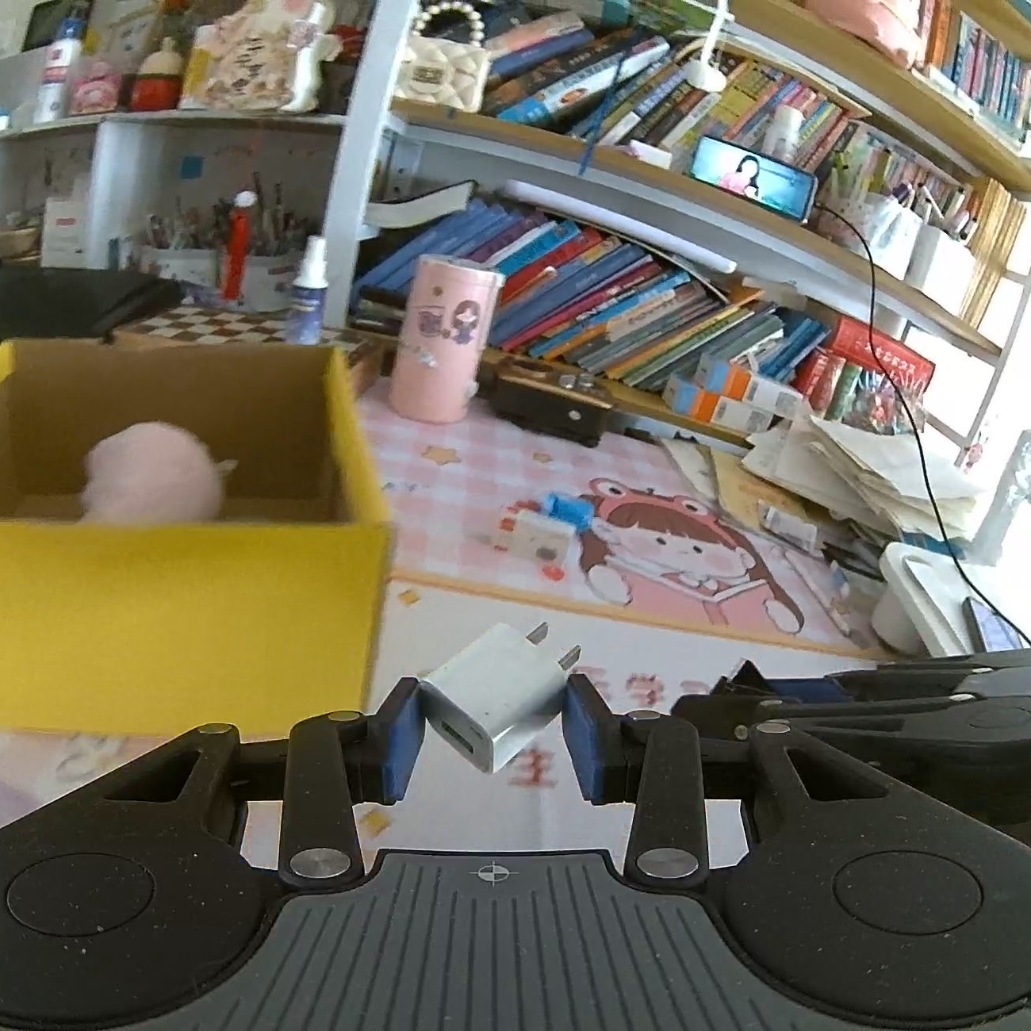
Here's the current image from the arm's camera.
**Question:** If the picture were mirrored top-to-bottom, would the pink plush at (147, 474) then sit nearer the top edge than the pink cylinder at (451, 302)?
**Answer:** Yes

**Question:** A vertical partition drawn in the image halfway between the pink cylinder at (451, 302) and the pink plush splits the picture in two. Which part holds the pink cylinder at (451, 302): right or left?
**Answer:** Right

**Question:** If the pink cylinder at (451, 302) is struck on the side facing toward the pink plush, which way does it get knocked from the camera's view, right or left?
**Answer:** Right

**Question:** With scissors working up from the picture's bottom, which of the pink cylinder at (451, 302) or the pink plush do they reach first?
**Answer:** The pink plush

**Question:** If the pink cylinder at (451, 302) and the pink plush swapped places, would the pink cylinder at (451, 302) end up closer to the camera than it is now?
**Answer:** Yes

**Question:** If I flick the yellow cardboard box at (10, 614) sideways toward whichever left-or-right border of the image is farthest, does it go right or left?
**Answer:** Right

